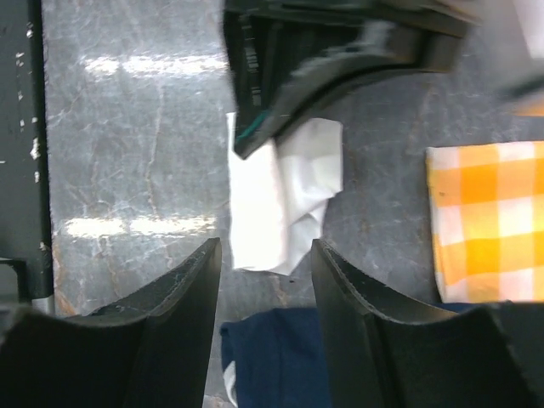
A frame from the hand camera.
Question: Estimate depth: the point at (68, 173).
Answer: 21.6 centimetres.

Question: What distance is the point at (192, 219) from the camera at?
Answer: 22.2 centimetres.

Question: What is the depth value of the point at (474, 238)?
Answer: 22.4 centimetres.

Question: The point at (396, 51) — depth?
Answer: 10.5 centimetres.

Question: Say which is more distant from the camera: the point at (110, 214) or the point at (379, 32).
Answer: The point at (110, 214).

